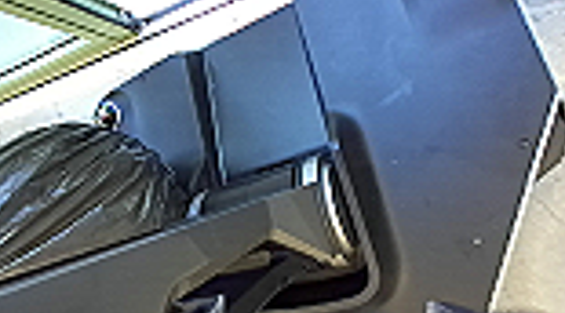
Operator: Estimate depth: point (x=493, y=252). Use cm.
Robot: Approx. 33.6 cm.
Operator: need distance point (x=493, y=252) to point (x=286, y=114)
Use cm.
Robot: Approx. 30.0 cm.
Operator: Which is the more distant of point (x=143, y=198) and point (x=286, y=114)?
Robot: Point (x=286, y=114).
Operator: What's the distance to point (x=202, y=267) from the camera position (cm)?
Robot: Approx. 16.9 cm.
Operator: Okay, point (x=293, y=5) versus point (x=435, y=311): which one's closer to the camera?
Robot: Point (x=435, y=311).
Operator: What depth does the camera see point (x=442, y=136) at (cm)?
Robot: Approx. 36.6 cm.
